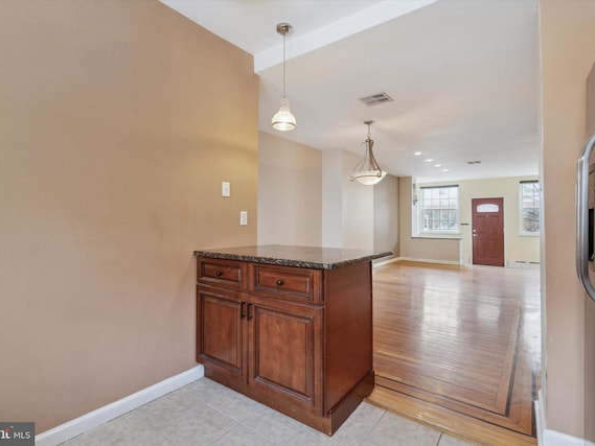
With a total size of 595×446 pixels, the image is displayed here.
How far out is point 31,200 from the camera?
146 cm

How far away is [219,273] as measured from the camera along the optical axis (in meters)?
2.01

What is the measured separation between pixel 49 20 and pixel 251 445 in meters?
2.37

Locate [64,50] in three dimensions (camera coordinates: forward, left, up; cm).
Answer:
(157, 122, 90)

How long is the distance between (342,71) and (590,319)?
2388mm

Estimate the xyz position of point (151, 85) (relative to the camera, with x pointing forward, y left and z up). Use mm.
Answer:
(1919, 933, 879)

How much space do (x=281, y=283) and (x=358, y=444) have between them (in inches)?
34.7

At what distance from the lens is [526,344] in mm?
2800

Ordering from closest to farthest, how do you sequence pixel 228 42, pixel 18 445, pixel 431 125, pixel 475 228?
pixel 18 445, pixel 228 42, pixel 431 125, pixel 475 228

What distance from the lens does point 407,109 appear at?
357 cm

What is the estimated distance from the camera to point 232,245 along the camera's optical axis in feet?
8.01

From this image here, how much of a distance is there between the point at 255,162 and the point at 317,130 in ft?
6.97

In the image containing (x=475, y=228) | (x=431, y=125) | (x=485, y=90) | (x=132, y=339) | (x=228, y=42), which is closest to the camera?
(x=132, y=339)

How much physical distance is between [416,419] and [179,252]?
1.78m

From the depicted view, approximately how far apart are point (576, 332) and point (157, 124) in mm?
2528

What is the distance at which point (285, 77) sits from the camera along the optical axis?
9.13 ft

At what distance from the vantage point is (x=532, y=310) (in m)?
3.95

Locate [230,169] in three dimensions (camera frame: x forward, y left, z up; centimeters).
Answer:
(242, 54, 43)

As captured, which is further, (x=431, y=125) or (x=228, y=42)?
(x=431, y=125)

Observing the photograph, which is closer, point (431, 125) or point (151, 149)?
point (151, 149)

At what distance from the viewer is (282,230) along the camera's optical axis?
485 cm

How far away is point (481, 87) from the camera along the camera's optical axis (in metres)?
2.99

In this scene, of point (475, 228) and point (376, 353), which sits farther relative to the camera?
point (475, 228)
